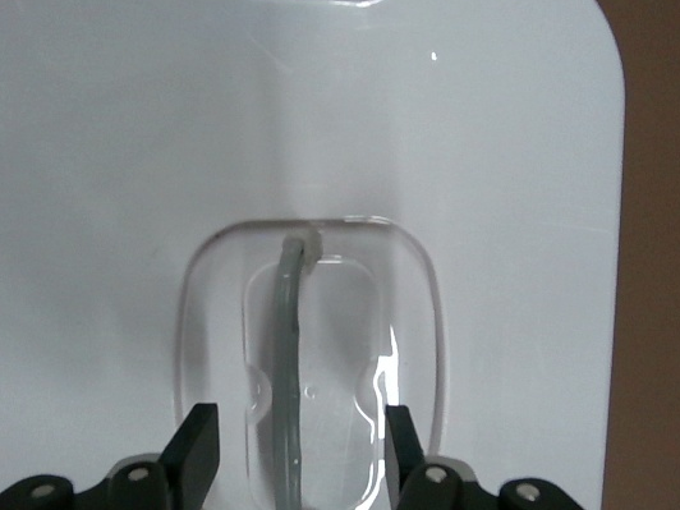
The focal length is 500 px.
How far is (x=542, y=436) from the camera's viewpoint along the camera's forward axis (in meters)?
0.188

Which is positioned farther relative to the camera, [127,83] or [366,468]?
[366,468]

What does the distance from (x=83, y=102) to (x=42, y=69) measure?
0.016 metres

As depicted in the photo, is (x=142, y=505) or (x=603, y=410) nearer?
(x=142, y=505)

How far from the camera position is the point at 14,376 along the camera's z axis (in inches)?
6.51

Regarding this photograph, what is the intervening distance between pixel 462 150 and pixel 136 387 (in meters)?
0.141

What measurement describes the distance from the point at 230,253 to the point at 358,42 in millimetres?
83

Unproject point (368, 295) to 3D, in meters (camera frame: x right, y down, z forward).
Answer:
(0.010, 0.015, 0.176)

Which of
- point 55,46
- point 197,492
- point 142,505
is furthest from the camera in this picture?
point 55,46

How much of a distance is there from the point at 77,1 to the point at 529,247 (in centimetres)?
17.3

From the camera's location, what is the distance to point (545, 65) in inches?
6.87

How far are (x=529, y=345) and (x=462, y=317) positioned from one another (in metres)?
0.029

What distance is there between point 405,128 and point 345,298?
0.063m

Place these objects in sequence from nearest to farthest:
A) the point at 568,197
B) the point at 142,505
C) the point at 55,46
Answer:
1. the point at 142,505
2. the point at 55,46
3. the point at 568,197

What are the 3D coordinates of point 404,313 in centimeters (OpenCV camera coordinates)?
(2.3, 2.1, 17.8)

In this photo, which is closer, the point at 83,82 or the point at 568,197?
the point at 83,82

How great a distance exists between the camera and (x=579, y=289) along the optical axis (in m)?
0.184

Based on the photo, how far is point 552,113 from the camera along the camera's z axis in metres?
0.177

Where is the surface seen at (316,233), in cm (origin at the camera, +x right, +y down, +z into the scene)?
(-0.8, -0.7, 17.2)

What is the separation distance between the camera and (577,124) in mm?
178

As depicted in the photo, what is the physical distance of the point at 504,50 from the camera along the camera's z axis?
0.565 feet

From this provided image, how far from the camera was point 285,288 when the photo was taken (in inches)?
6.74

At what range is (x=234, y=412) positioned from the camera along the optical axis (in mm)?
176
